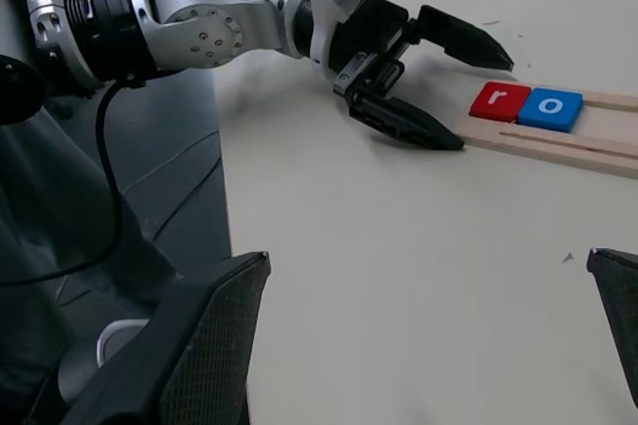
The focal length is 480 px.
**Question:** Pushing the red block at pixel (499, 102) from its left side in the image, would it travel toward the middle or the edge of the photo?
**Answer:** the edge

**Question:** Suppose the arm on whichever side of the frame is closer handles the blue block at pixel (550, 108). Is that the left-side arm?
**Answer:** no

